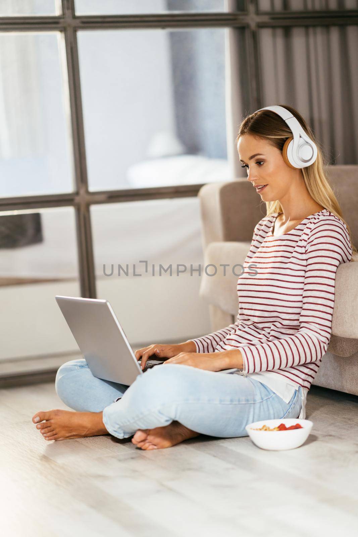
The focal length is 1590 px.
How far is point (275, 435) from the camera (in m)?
3.827
